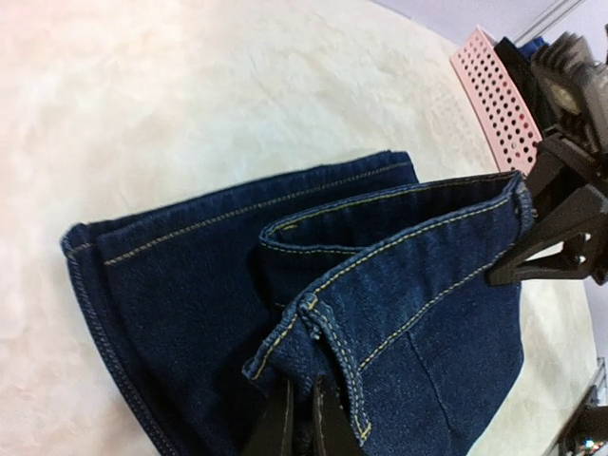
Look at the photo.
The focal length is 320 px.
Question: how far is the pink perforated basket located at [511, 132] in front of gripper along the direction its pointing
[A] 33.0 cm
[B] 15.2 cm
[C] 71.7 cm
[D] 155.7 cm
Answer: A

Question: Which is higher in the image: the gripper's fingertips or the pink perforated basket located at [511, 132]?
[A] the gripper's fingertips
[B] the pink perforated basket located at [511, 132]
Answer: B

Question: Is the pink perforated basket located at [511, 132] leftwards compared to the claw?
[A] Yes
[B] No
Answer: B

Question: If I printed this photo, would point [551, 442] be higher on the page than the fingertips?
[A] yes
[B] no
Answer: B

